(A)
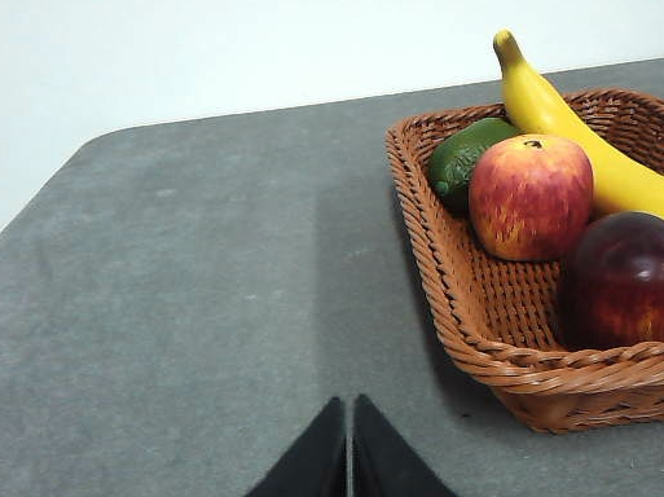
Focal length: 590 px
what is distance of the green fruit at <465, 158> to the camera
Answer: 380 millimeters
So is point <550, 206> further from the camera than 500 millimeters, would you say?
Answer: nope
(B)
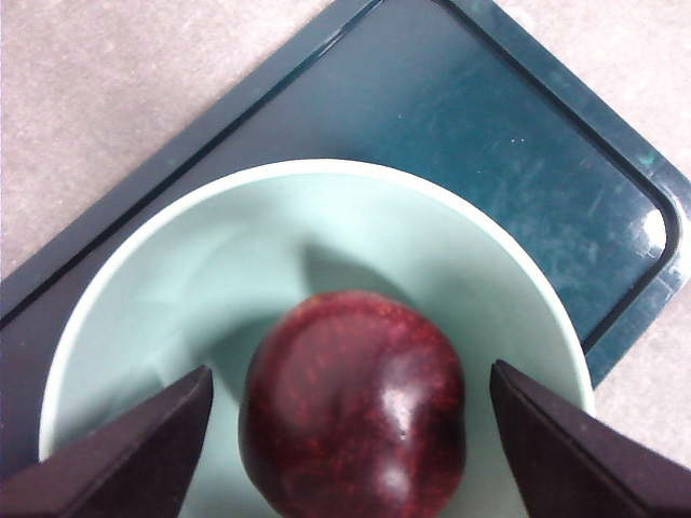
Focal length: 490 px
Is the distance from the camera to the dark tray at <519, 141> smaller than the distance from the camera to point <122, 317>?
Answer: nope
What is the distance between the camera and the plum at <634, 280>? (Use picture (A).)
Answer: 242 millimeters
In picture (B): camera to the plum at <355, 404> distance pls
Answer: 106 millimeters
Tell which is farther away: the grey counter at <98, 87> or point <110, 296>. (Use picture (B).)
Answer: the grey counter at <98, 87>
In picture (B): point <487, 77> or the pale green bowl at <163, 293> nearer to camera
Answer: the pale green bowl at <163, 293>
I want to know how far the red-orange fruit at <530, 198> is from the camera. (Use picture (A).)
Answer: 314 millimeters
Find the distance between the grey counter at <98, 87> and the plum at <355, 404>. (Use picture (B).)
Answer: 155 millimeters
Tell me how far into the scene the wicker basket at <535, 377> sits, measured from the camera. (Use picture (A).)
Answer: 203 millimeters
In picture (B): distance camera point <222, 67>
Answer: 186 millimeters
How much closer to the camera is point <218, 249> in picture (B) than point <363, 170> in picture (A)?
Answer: 388 millimeters
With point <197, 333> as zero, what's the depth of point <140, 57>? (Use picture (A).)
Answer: 324 millimeters
